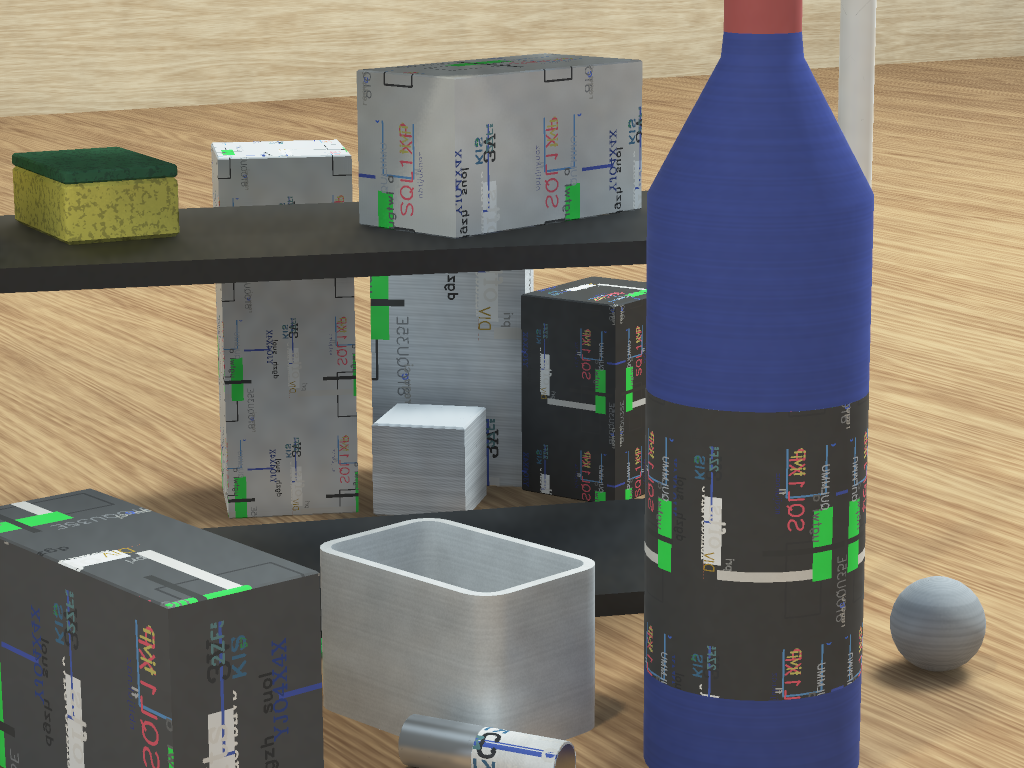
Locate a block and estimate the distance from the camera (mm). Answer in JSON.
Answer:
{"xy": [429, 459], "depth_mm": 1344}

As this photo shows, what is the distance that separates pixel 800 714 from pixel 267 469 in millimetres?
484

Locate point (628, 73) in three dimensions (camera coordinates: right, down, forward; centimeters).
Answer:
(5.9, -15.7, 121.9)

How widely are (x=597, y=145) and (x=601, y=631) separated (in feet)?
0.801

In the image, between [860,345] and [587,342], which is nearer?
[860,345]

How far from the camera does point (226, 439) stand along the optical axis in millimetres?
1343

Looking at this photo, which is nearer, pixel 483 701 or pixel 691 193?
pixel 691 193

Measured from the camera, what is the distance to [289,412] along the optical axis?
4.415 ft

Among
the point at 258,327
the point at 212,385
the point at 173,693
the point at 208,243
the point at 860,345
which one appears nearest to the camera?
the point at 173,693

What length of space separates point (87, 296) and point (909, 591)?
111.3 centimetres

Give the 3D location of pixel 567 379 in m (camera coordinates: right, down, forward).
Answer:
(0.032, -0.003, 1.377)

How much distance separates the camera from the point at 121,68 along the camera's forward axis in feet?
11.683

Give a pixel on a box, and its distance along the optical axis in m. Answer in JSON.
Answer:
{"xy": [498, 143], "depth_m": 1.159}

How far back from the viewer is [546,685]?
0.998 metres

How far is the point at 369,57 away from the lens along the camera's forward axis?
148.15 inches

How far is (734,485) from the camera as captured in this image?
92.3 centimetres

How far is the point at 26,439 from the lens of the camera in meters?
1.542

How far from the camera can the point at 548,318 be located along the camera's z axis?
137.7 cm

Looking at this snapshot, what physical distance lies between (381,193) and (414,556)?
19.7 centimetres
